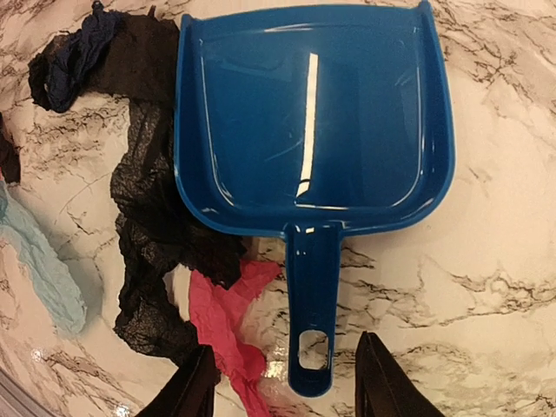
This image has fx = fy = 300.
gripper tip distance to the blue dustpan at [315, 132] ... 9.4 centimeters.
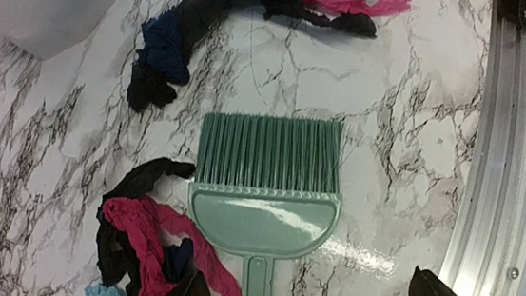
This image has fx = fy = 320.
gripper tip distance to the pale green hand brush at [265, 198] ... 15.6 centimeters.
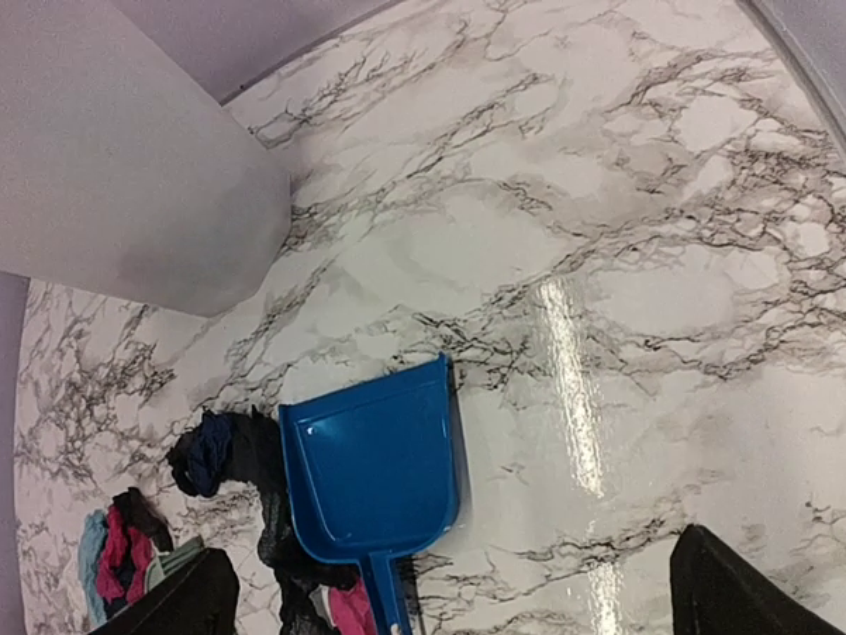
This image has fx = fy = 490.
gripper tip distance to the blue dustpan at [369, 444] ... 21.6 centimeters.
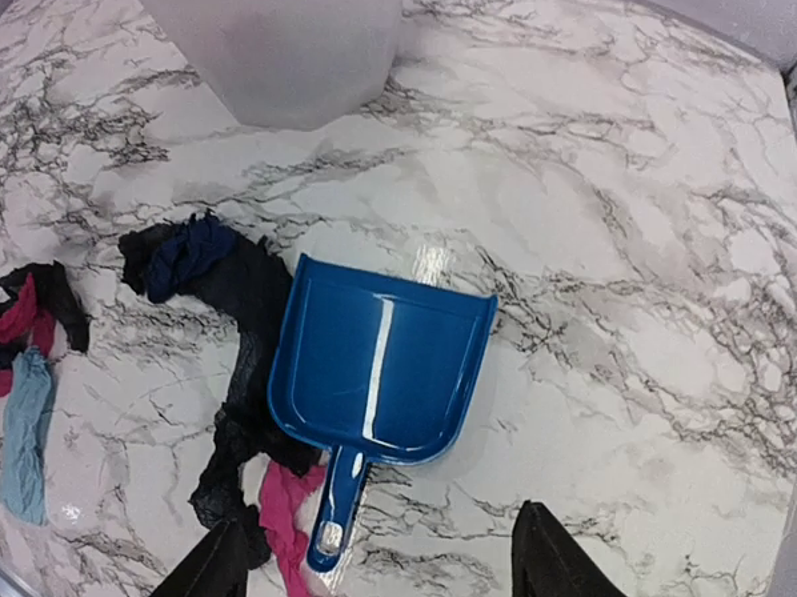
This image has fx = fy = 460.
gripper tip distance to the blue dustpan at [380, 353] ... 19.2 centimeters.
